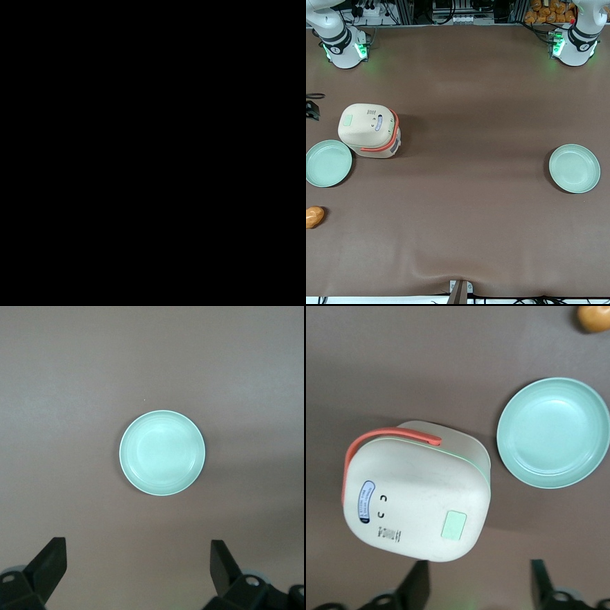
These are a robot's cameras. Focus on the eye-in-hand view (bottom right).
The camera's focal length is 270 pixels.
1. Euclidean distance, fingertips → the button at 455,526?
202 mm
